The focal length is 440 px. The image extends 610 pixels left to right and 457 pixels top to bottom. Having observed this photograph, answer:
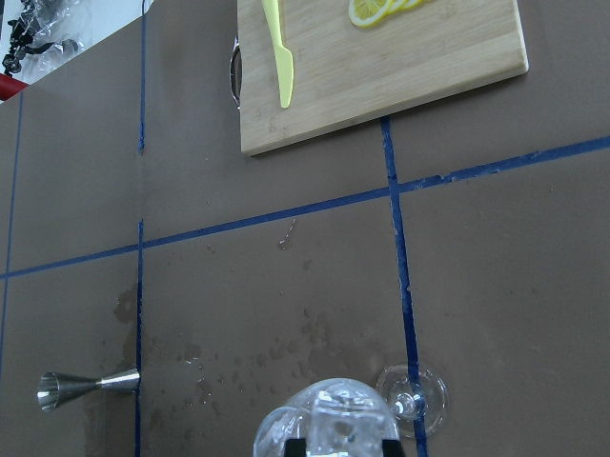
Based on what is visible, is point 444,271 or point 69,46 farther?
point 69,46

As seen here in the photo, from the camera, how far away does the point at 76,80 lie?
832mm

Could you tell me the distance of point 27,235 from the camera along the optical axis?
0.846m

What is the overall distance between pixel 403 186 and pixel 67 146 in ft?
2.172

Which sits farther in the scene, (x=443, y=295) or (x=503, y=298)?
(x=443, y=295)

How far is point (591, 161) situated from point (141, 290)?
0.573m

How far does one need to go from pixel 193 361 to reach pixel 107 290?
0.709ft

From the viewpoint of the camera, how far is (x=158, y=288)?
62.5 cm

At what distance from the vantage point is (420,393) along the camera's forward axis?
16.20 inches

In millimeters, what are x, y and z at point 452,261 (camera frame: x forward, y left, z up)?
(415, -138, -32)

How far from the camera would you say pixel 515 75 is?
0.405 metres

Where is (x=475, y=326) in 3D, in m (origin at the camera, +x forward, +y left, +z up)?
(0.396, -0.152, -0.089)

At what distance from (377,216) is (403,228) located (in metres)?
0.031

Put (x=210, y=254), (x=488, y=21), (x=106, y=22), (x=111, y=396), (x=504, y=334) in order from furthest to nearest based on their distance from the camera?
1. (x=106, y=22)
2. (x=111, y=396)
3. (x=210, y=254)
4. (x=488, y=21)
5. (x=504, y=334)

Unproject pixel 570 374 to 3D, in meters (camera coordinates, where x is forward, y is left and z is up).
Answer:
(0.352, -0.212, -0.119)

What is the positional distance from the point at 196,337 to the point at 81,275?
287mm

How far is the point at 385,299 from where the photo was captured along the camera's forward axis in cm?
44.4

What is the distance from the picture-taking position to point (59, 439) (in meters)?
0.697

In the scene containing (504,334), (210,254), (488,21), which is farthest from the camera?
(210,254)

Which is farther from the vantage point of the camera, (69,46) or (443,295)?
(69,46)

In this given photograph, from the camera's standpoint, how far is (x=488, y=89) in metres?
0.421

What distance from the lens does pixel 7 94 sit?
1.082 m

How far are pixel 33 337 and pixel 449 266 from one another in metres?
0.736
